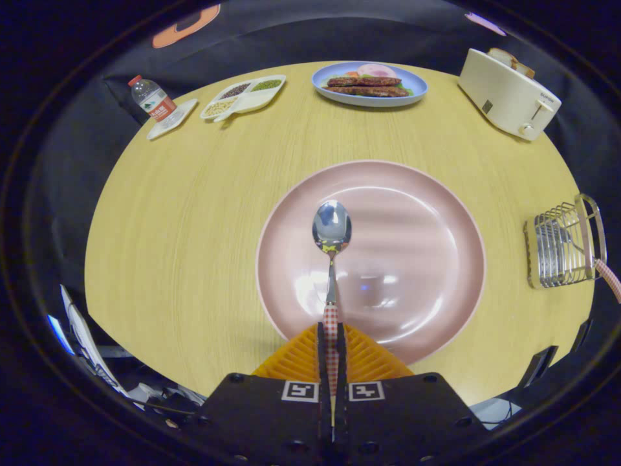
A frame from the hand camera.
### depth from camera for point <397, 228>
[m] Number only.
0.185

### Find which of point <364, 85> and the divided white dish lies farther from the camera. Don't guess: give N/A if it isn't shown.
divided white dish

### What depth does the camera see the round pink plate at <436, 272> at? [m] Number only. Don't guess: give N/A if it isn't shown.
0.163

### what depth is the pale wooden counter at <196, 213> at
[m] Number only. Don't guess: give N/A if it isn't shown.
0.230

